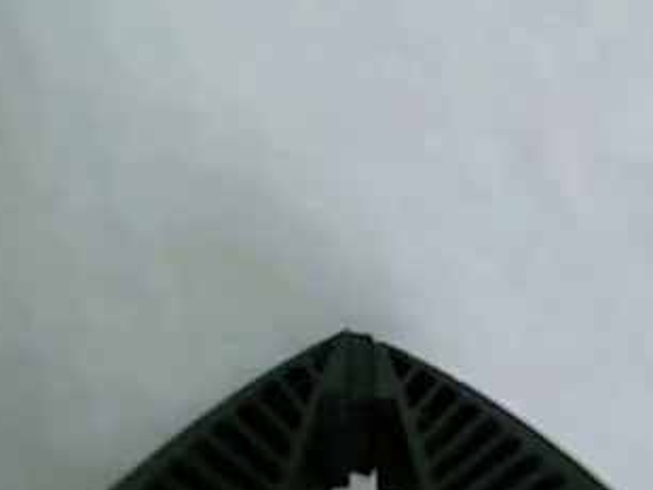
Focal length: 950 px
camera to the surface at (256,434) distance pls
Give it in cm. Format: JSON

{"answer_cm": 11.0}

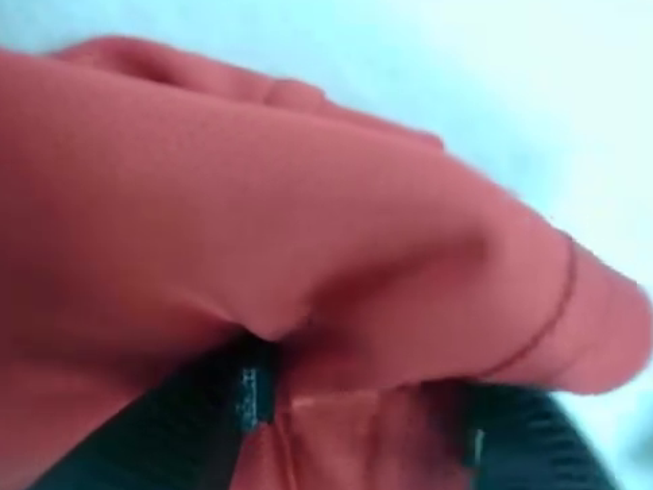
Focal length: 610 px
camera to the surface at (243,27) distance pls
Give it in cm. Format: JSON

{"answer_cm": 8.5}

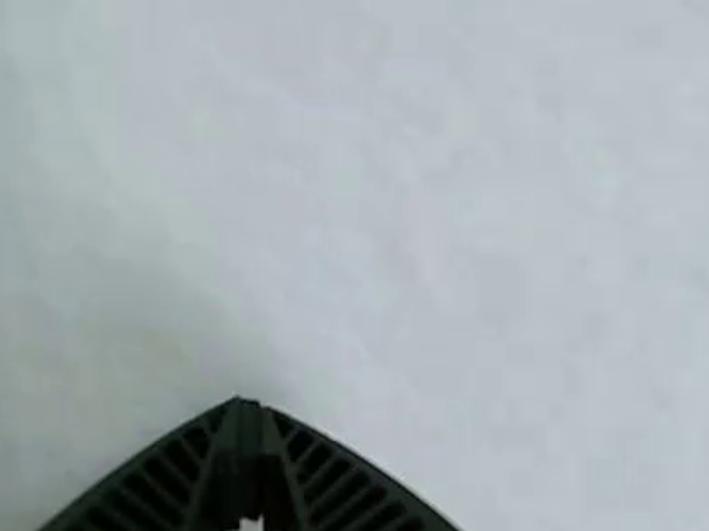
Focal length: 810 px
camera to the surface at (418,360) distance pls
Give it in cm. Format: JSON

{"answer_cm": 12.1}

